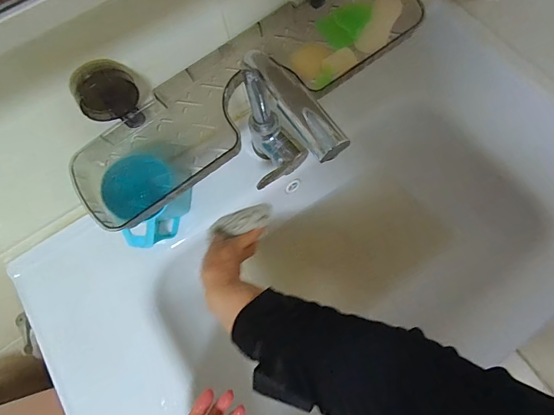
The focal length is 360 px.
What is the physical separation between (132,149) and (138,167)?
2.5 cm

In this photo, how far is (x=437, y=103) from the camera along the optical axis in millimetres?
573

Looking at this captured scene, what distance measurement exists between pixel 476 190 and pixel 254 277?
1.272 feet

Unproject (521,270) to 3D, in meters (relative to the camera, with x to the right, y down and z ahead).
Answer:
(0.395, 0.100, 0.583)

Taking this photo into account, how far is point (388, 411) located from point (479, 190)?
40.6 centimetres

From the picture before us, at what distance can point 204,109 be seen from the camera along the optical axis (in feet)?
1.393

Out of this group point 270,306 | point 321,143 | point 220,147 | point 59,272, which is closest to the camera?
point 321,143

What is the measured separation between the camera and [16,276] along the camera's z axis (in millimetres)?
523

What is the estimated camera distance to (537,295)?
22.74 inches

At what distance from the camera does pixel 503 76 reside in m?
0.587

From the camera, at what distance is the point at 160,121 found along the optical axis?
16.75 inches

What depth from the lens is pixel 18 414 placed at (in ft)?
2.311

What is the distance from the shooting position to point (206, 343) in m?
0.517

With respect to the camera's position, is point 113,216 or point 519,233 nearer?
point 113,216

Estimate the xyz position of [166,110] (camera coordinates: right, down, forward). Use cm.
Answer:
(-13.1, -11.7, 42.4)

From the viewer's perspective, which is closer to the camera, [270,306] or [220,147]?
[270,306]

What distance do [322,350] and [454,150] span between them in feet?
1.339

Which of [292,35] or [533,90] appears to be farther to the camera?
[533,90]

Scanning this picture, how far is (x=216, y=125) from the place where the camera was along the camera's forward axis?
1.390 feet

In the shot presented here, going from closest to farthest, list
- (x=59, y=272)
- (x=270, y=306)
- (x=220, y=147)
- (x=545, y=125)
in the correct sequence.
(x=270, y=306) < (x=220, y=147) < (x=59, y=272) < (x=545, y=125)

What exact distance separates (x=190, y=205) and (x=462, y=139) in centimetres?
44.3

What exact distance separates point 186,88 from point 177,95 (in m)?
0.014

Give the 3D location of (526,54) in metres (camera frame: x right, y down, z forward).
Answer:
(0.397, -0.244, 0.541)
